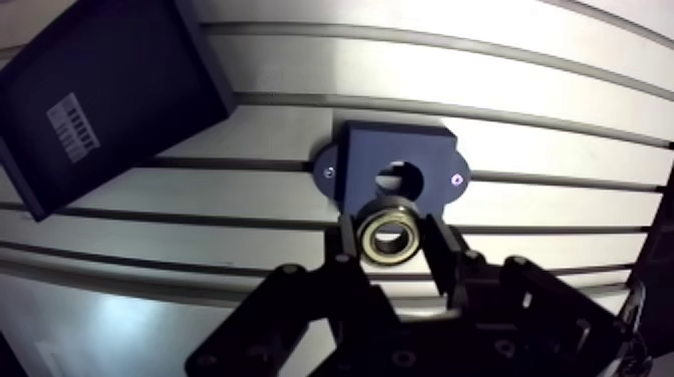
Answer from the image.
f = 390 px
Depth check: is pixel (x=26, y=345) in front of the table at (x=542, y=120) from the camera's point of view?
no
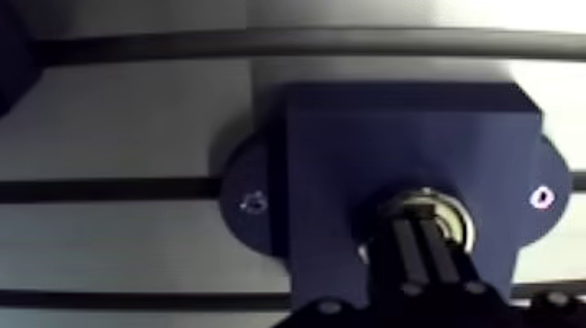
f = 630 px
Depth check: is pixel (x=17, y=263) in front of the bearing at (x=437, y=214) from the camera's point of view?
no
